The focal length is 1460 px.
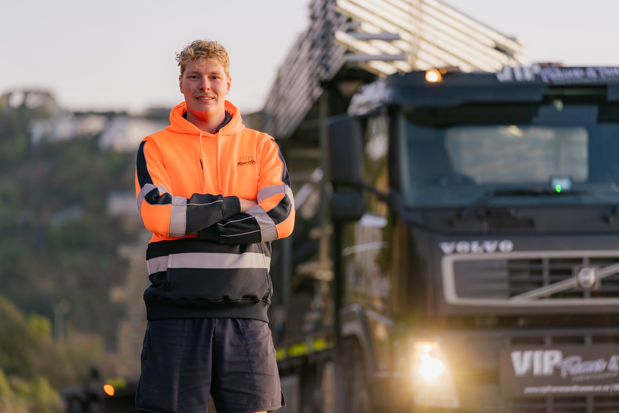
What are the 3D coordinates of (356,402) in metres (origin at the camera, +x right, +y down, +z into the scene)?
(0.37, 1.54, 11.43)

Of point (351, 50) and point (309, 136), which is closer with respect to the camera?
point (351, 50)

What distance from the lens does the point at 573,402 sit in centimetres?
903

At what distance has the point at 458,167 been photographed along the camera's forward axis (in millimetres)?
9532

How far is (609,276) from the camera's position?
29.6ft

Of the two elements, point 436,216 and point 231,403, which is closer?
point 231,403

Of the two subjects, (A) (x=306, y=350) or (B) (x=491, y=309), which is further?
(A) (x=306, y=350)

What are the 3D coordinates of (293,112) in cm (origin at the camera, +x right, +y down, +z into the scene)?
(-19, -108, 1682)

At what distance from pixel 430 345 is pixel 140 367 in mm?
4558

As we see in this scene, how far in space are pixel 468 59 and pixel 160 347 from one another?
8595 millimetres

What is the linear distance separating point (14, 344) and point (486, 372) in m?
61.6

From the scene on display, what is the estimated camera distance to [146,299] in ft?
15.3

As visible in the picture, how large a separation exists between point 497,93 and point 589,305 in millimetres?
1596

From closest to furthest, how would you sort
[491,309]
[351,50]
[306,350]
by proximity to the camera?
[491,309] → [351,50] → [306,350]

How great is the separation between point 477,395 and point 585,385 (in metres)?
0.67

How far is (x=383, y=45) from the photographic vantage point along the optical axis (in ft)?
38.7

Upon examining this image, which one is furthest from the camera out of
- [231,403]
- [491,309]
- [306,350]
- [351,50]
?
[306,350]

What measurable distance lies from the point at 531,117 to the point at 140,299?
152ft

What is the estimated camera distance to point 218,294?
4.56 meters

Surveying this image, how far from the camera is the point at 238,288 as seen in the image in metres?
4.61

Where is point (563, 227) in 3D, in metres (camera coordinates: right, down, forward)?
(1.59, 0.13, 9.15)

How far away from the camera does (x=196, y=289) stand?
4542 mm

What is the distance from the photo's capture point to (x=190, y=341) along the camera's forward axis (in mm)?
4585
